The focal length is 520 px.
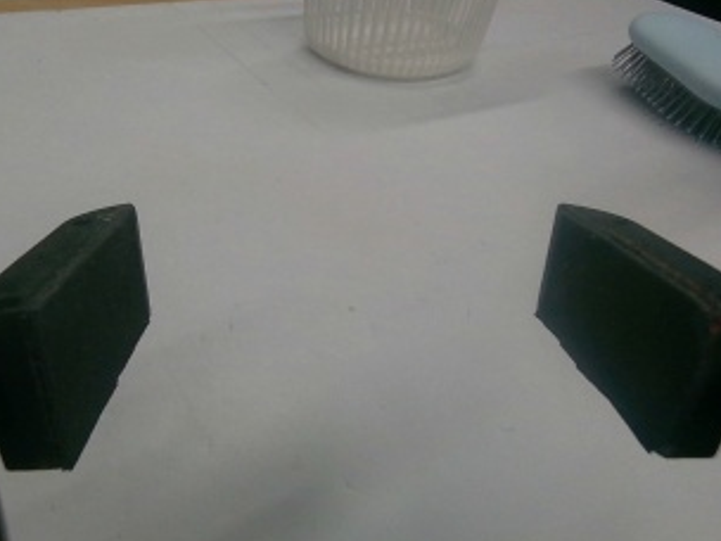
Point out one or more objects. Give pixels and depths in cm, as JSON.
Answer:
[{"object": "hairbrush", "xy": [717, 84], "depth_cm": 31.4}, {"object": "basket", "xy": [404, 24], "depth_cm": 30.5}]

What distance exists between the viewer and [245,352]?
0.160 meters

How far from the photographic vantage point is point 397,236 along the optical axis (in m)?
0.216

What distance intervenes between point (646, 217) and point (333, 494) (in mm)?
211

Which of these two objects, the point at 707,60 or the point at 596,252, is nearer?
the point at 596,252

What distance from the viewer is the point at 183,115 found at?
0.261 metres

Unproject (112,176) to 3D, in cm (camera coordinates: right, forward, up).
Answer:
(-10.7, 21.3, 4.0)

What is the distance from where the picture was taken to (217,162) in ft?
0.765

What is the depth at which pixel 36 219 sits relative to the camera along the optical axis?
7.31 inches

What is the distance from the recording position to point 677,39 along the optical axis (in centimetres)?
35.0

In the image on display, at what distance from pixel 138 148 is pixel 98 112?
4.1 centimetres

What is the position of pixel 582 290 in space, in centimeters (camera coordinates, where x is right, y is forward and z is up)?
(3.9, 9.5, -0.4)

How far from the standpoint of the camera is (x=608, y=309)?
8.9 centimetres

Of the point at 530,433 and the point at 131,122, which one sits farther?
the point at 131,122

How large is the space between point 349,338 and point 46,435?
0.111 meters

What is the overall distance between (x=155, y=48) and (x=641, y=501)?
0.336 meters

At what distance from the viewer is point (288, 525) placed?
0.125 meters

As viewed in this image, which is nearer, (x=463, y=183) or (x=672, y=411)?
(x=672, y=411)
